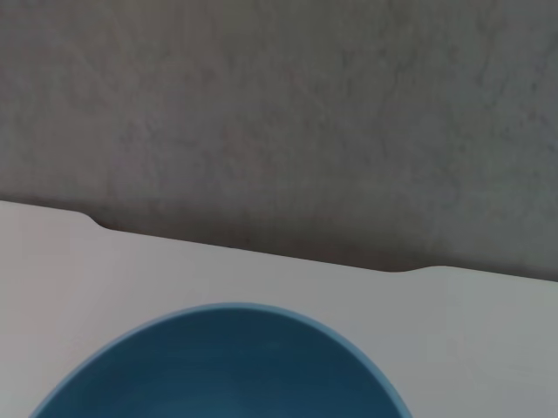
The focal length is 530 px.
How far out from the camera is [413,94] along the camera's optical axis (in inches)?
17.60

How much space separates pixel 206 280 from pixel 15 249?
0.215 m

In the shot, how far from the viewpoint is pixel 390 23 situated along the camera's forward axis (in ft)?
1.388

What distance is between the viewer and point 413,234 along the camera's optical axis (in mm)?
518

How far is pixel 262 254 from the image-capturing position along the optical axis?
1.751ft

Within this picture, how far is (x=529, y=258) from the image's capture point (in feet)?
1.629

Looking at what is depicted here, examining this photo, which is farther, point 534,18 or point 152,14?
point 152,14

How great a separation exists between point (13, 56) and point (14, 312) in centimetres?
26.4

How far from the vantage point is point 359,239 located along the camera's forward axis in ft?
1.764

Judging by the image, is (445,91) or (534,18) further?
(445,91)

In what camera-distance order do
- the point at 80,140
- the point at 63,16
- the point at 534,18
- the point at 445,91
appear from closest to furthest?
the point at 534,18 < the point at 445,91 < the point at 63,16 < the point at 80,140

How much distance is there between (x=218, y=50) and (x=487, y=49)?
22.7 cm

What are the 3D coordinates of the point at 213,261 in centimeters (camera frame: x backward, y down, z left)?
(-52.6, 5.1, 7.2)

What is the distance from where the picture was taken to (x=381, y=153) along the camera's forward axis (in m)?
0.483

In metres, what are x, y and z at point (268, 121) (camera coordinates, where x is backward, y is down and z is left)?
(-0.498, -0.084, 0.015)

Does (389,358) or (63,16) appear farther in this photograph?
(63,16)

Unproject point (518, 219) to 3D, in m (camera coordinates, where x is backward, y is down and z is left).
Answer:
(-0.479, 0.008, -0.210)

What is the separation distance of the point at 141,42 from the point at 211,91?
0.078 m

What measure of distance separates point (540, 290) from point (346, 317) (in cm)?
17.9

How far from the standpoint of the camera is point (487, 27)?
1.329 feet

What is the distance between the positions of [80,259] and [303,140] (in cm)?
25.5

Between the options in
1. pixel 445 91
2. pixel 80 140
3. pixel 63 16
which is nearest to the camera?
pixel 445 91

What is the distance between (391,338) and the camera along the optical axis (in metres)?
0.430
